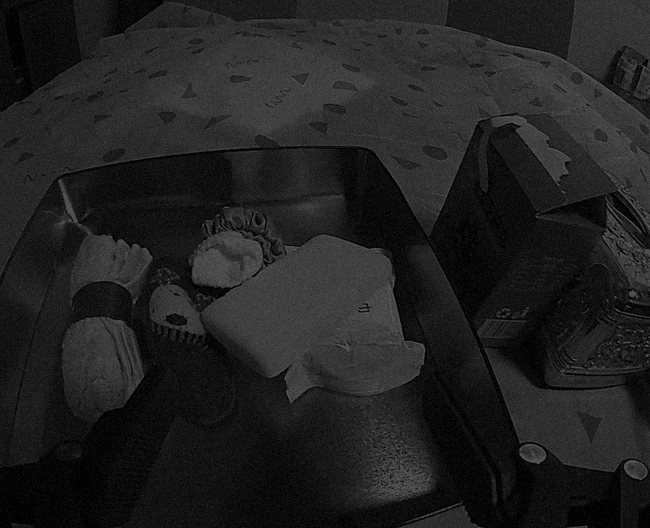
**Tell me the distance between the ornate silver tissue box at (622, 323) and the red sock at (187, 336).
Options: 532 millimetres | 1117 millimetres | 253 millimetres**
253 millimetres

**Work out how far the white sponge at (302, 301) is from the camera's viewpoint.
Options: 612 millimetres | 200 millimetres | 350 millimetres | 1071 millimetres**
200 millimetres

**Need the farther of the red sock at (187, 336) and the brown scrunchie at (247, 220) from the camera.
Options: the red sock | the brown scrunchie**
the brown scrunchie

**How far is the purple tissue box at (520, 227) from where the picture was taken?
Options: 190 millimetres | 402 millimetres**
190 millimetres

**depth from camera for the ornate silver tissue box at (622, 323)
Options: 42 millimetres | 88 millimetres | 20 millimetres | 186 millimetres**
186 millimetres

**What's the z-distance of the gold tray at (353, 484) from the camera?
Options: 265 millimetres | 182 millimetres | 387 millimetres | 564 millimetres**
182 millimetres

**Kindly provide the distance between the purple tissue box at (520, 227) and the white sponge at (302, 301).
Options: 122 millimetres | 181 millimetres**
122 millimetres

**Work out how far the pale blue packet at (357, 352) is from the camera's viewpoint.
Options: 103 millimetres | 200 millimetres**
200 millimetres

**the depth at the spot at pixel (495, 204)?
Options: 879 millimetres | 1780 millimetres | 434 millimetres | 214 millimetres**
214 millimetres

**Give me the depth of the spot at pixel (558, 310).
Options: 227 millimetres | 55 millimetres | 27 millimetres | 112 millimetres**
227 millimetres

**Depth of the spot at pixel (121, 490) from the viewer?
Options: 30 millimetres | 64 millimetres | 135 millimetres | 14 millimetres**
64 millimetres

